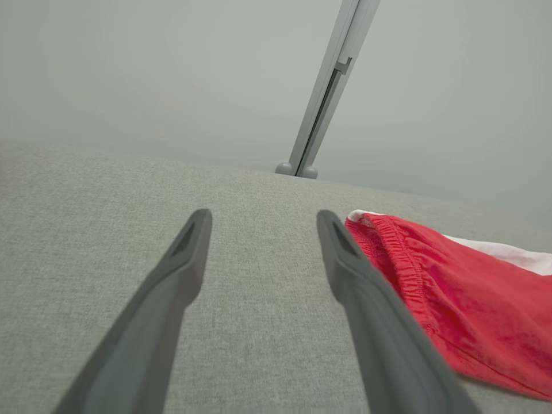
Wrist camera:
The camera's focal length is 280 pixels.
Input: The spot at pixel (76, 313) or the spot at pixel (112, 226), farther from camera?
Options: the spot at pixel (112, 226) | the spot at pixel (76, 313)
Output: the spot at pixel (112, 226)
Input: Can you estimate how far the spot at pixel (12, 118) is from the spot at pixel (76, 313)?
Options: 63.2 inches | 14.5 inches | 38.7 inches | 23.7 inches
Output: 23.7 inches
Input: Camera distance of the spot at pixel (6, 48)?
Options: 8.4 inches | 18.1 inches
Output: 18.1 inches
